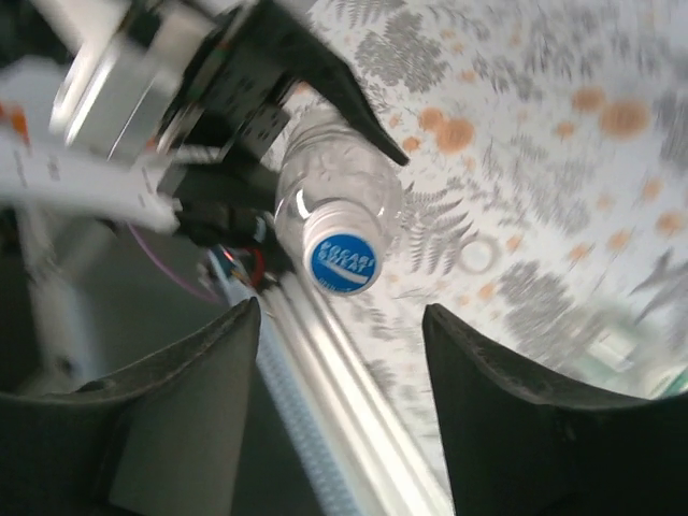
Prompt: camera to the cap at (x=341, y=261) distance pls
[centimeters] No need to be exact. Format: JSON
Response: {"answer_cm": 15}

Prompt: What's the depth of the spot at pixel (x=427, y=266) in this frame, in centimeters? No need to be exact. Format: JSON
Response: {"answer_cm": 49}

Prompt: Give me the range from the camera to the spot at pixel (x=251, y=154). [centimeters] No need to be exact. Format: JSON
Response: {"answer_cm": 27}

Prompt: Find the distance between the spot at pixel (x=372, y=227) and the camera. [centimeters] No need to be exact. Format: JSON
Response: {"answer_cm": 16}

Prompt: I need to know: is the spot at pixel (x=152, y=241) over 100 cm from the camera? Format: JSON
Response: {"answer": false}

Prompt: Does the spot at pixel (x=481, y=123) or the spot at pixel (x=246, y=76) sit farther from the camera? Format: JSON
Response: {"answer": "spot at pixel (x=481, y=123)"}

